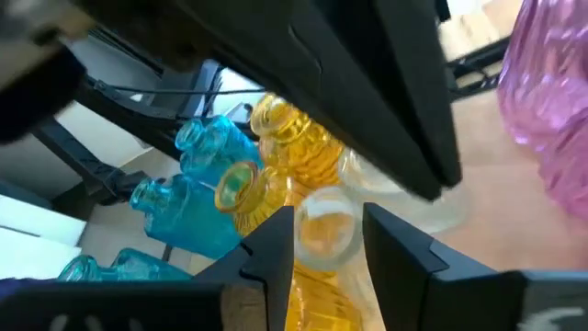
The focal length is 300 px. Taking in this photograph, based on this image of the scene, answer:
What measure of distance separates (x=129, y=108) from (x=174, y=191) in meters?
0.225

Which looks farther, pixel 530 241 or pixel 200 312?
pixel 530 241

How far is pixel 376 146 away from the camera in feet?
0.223

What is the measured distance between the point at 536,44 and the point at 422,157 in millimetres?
138

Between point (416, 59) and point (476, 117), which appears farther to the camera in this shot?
point (476, 117)

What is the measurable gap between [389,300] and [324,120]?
0.170 feet

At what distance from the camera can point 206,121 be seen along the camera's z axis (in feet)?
0.965

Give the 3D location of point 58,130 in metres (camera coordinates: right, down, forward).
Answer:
(-0.433, -0.065, 0.532)

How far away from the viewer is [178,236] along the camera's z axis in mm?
268

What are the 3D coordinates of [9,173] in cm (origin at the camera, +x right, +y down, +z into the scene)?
(-288.7, 6.8, 295.5)

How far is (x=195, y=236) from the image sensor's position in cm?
27.4

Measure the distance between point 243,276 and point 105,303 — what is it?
2.7 centimetres

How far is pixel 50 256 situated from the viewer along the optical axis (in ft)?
8.923

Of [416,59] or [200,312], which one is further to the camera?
[416,59]

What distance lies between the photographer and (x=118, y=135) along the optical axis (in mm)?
2686

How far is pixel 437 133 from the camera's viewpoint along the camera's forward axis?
0.221ft

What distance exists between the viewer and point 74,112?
2445mm

